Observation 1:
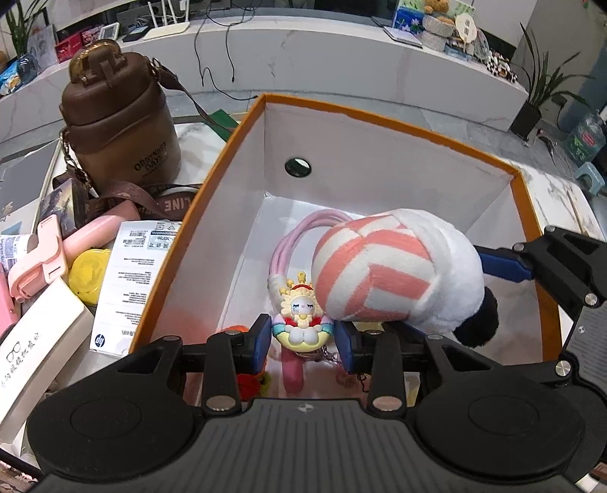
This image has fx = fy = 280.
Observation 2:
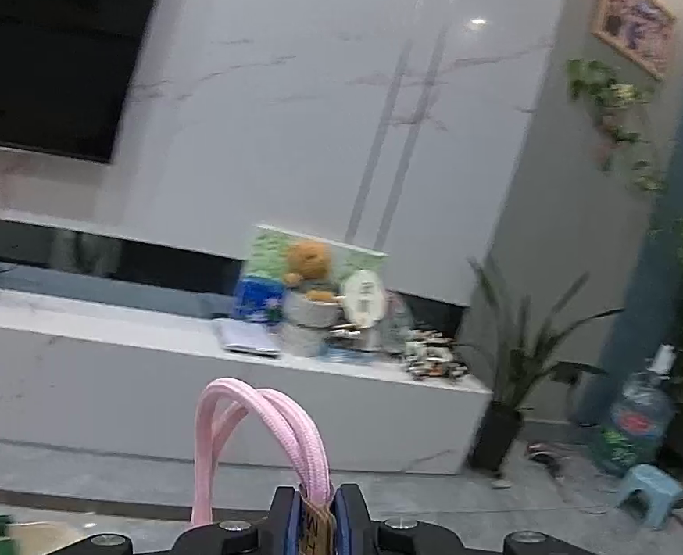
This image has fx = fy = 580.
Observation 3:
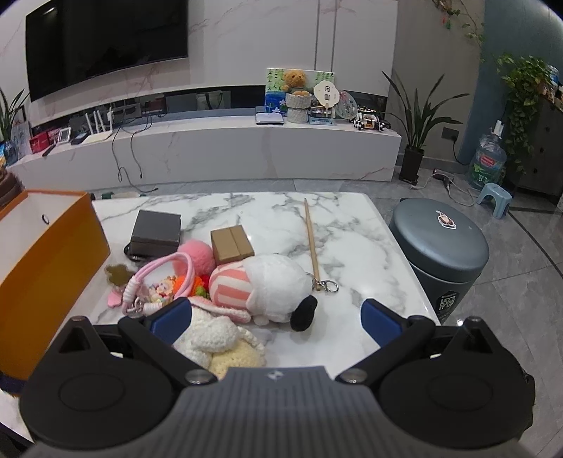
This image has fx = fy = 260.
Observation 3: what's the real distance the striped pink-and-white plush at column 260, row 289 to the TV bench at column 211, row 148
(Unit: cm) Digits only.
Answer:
120.5
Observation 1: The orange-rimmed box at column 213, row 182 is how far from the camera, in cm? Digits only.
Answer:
13.8
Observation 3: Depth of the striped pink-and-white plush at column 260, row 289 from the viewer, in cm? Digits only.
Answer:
26.4
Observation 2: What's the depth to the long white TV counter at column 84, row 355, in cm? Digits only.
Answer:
125.5
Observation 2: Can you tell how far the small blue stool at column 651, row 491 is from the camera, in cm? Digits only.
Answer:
179.9
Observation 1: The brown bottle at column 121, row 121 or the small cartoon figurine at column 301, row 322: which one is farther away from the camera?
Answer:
brown bottle
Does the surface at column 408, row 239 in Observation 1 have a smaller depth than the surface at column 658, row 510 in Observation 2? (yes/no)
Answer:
yes
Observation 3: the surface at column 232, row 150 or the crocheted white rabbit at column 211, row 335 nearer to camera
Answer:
crocheted white rabbit at column 211, row 335
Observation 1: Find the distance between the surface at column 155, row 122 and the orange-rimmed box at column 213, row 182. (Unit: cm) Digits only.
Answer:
13.8
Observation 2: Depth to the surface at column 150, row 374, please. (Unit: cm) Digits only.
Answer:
132.9
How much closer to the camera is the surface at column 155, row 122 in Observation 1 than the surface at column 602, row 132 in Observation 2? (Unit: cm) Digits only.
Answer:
172.4
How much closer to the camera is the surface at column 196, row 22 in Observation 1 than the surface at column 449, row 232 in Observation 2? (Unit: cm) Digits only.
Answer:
96.4
